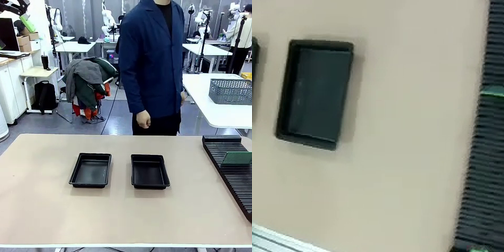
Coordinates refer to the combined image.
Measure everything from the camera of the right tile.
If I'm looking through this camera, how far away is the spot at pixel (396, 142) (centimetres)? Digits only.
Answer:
67.9
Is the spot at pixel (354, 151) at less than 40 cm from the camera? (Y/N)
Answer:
N
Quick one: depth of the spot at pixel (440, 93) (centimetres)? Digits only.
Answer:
64.9
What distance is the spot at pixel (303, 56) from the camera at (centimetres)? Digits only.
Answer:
75.9
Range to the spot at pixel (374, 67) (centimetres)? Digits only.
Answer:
69.9
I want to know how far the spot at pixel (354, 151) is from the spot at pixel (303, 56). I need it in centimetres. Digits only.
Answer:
21.0
